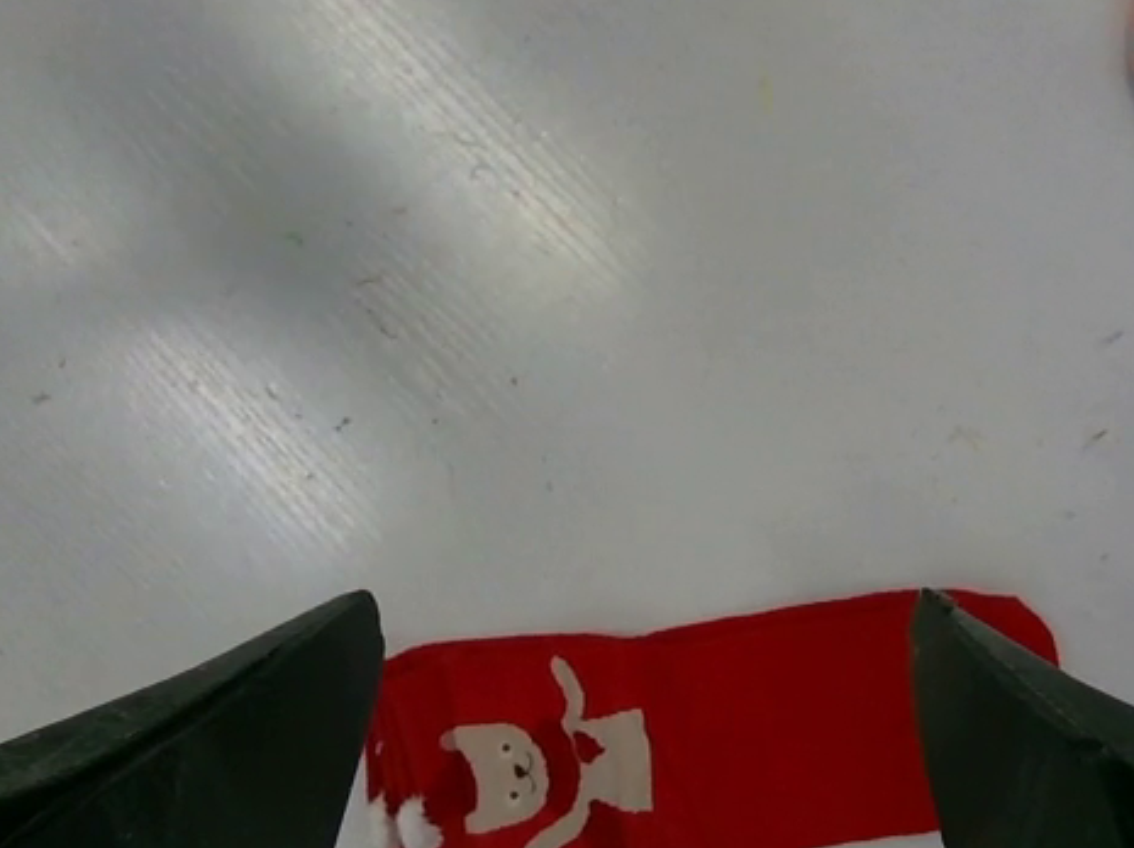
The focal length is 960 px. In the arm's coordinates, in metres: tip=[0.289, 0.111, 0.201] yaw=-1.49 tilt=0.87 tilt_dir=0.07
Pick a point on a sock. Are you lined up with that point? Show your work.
Sock: pixel (735, 742)
Spot straight below the gripper: (664, 546)
Gap right in the picture ≈ 0.025 m
Gap up in the picture ≈ -0.067 m
Picture right, in the arm's axes = (cos(yaw), sin(yaw)) = (cos(-1.49), sin(-1.49)) = (0.081, -0.997)
Picture up, in the arm's axes = (-sin(yaw), cos(yaw)) = (0.997, 0.081)
Move = gap right × picture right + gap up × picture up = 0.025 × (0.081, -0.997) + (-0.067) × (0.997, 0.081) = (-0.065, -0.030) m
Target = tip + move = (0.289, 0.111) + (-0.065, -0.030) = (0.224, 0.081) m
Distance to move = √((-0.065)² + (-0.030)²) = 0.072 m
Lined up (within 0.02 m)? 0.072 ≥ 0.02, so no
